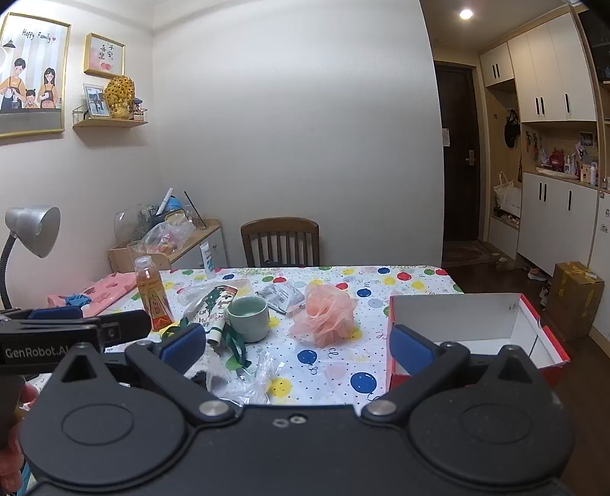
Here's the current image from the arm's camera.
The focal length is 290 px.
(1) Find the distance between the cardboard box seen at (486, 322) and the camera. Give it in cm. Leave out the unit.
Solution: 45.7
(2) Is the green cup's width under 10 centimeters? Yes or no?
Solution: Yes.
